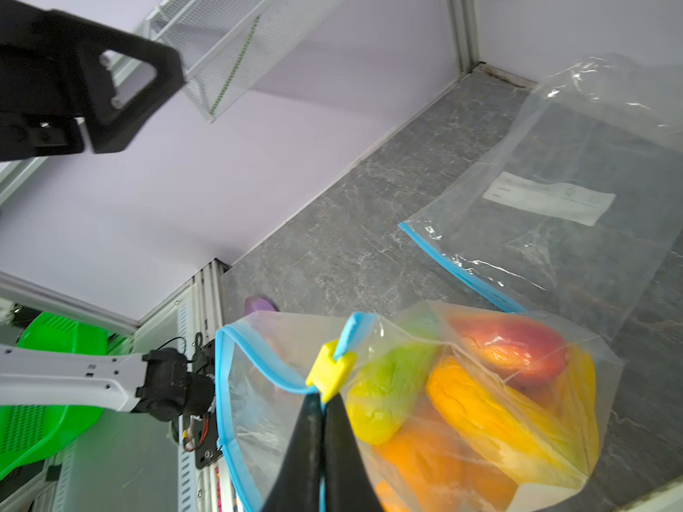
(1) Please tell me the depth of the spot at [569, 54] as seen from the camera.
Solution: 444 mm
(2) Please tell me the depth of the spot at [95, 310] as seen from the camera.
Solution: 664 mm
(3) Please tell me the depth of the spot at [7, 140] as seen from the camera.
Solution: 128 mm
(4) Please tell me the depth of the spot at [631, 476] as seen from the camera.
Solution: 275 mm
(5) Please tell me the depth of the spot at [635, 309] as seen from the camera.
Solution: 323 mm
